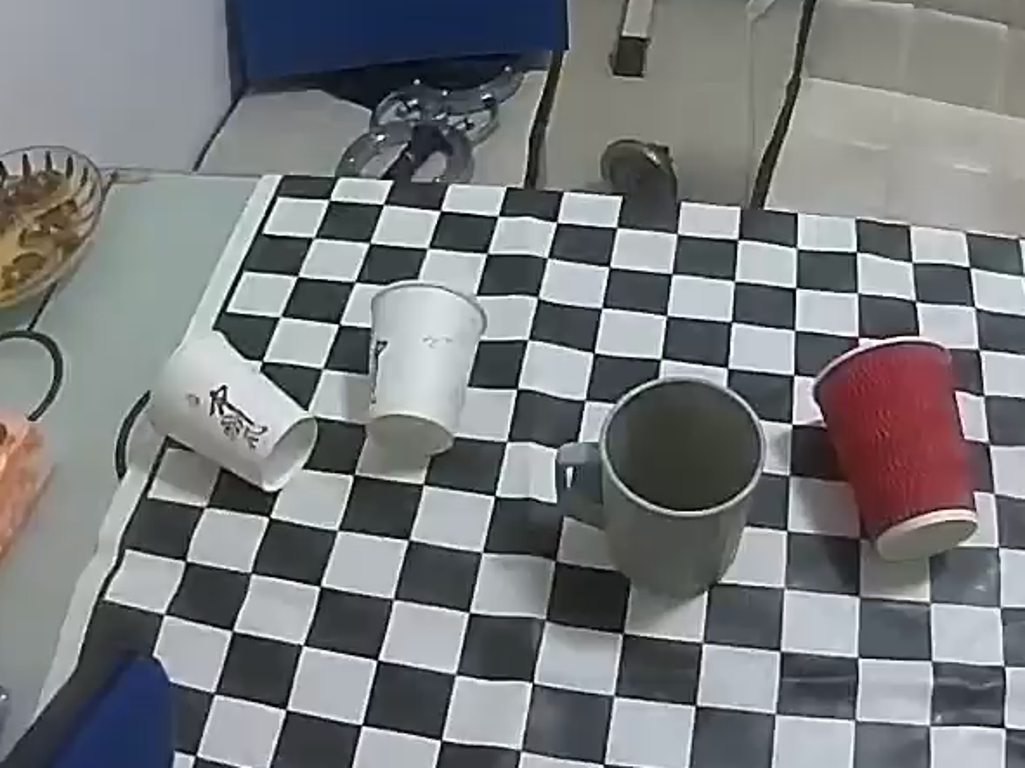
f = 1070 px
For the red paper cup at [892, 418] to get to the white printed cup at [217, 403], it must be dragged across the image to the left.
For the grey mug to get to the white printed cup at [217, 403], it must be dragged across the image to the left.
